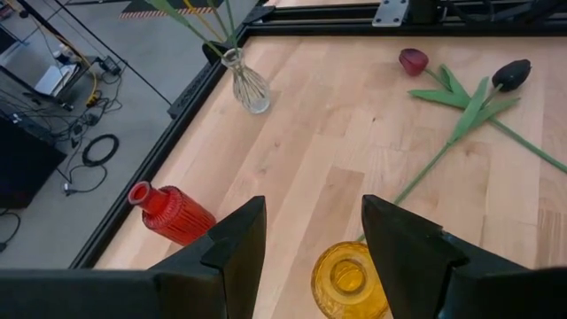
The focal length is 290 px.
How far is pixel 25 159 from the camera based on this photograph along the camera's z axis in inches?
76.07

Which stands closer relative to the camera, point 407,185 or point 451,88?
point 407,185

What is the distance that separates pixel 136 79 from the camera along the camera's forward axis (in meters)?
2.448

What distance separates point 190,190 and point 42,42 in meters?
4.089

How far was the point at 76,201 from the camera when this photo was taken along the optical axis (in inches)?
72.34

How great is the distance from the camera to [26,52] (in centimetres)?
325.8

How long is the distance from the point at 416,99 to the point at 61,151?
260.7cm

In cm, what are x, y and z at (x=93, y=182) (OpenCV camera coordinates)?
(-127.2, 13.6, 188.1)

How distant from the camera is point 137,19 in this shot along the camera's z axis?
10.215ft

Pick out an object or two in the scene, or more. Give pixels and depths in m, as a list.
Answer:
- near-black tulip [512, 73]: 0.367 m
- maroon tulip [414, 61]: 0.434 m
- yellow vase [348, 281]: 0.233 m

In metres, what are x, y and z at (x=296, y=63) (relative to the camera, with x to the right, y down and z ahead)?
(0.020, -0.192, 0.556)

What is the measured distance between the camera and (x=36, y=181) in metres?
2.012

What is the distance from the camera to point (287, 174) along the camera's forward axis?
0.426 m

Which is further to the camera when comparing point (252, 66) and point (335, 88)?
point (252, 66)

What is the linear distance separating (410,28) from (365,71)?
0.357 feet

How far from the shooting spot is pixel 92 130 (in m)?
2.226

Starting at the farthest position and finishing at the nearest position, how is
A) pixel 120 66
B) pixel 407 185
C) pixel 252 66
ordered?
pixel 120 66
pixel 252 66
pixel 407 185

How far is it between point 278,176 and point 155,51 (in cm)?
269.5
